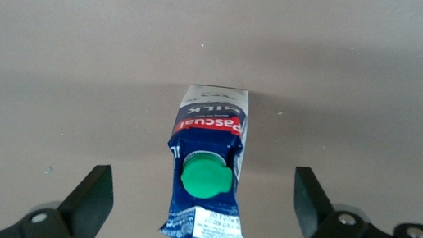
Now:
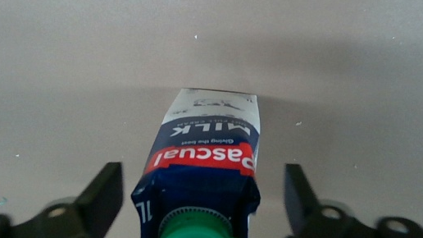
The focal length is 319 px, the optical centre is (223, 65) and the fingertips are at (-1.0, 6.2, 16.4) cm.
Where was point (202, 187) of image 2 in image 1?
[209, 140]
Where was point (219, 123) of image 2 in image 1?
[219, 106]
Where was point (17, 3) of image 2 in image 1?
[67, 18]
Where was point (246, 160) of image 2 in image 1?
[235, 126]
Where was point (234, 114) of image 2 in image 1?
[229, 101]
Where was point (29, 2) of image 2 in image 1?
[77, 17]
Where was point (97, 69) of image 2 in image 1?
[126, 69]
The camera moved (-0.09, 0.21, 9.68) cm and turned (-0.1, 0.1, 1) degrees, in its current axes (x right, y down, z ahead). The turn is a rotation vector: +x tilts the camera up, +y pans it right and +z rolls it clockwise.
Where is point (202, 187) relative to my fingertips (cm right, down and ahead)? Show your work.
Same point in image 1: (209, 140)
Lens distortion: small
Corrected for the turn = (209, 140) rotated by (0.1, -0.1, -1) degrees = (210, 140)
Shift in y = 140 - 187 = -47 px
Pixels from centre = 140 - 65 = 75 px
Depth = (focal length * move down - pixels from centre * move ahead) / shift = (319 * 0.21 - 75 * 9.68) / (-47) = (66.99 - 726) / (-47) = -659.01 / (-47) = 14.0 cm
Right of the camera = (x - centre x) * depth / focal length = (202 - 223) * 14.0 / 319 = -0.9 cm
Down from the camera = (y - centre y) * depth / focal length = (187 - 65) * 14.0 / 319 = 5.4 cm
From the fingertips = (right, down, depth) - fingertips = (-0.9, 5.4, 14.0) - (-1.0, 6.2, 16.4) = (0.1, -0.8, -2.4) cm
Would the fingertips close on that exact spot? maybe
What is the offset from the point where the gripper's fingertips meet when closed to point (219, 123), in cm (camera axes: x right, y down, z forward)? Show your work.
Same point in image 1: (219, 106)
Lens distortion: small
Corrected for the turn = (219, 106) rotated by (0.1, -0.1, -1) degrees = (219, 106)
Shift in y = 106 - 123 = -17 px
Pixels from centre = 106 - 65 = 41 px
Depth = (focal length * move down - pixels from centre * move ahead) / shift = (319 * 0.21 - 41 * 9.68) / (-17) = (66.99 - 396.88) / (-17) = -329.89 / (-17) = 19.4 cm
Right of the camera = (x - centre x) * depth / focal length = (219 - 223) * 19.4 / 319 = -0.2 cm
Down from the camera = (y - centre y) * depth / focal length = (123 - 65) * 19.4 / 319 = 3.5 cm
From the fingertips = (right, down, depth) - fingertips = (-0.2, 3.5, 19.4) - (-1.0, 6.2, 16.4) = (0.8, -2.7, 3.0) cm
Would the fingertips close on that exact spot? no
